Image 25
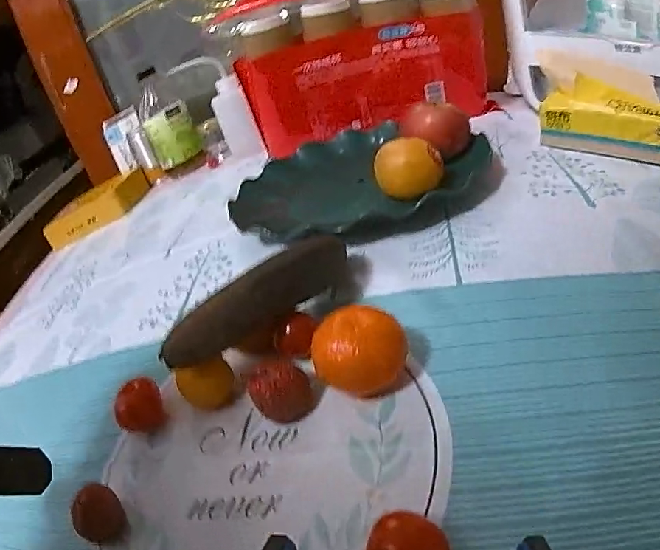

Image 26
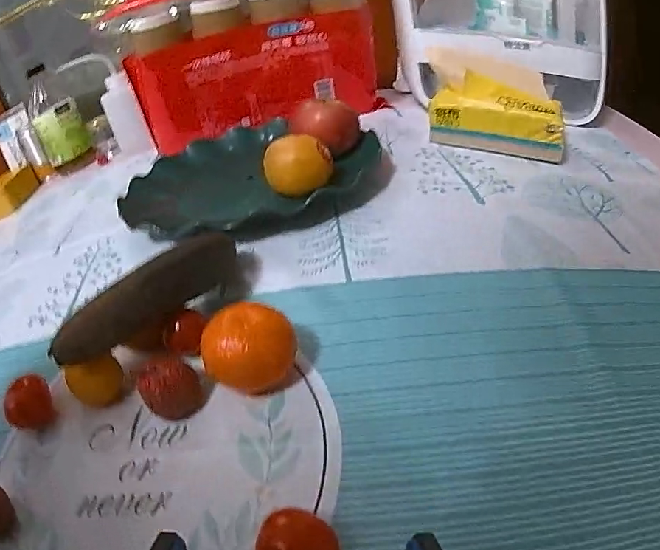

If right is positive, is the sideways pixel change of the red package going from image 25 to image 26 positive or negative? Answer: negative
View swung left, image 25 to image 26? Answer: no
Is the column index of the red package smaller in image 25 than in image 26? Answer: no
